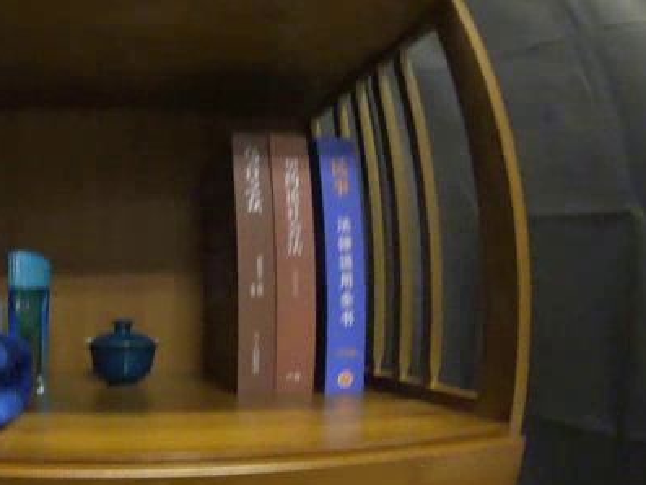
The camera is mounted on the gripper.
Is pixel 4,82 farther from the camera than pixel 508,459, or is it the other way around? Return JSON.
Answer: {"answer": "pixel 4,82"}
Is pixel 344,253 farther from the camera than pixel 518,100? Return JSON.
Answer: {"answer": false}
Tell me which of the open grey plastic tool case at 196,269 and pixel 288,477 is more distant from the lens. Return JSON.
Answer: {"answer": null}
Where in the image can you see the wooden countertop? Return JSON.
Answer: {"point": [194, 422]}
Can you see the dark blue lidded cup? Return JSON.
Answer: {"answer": true}
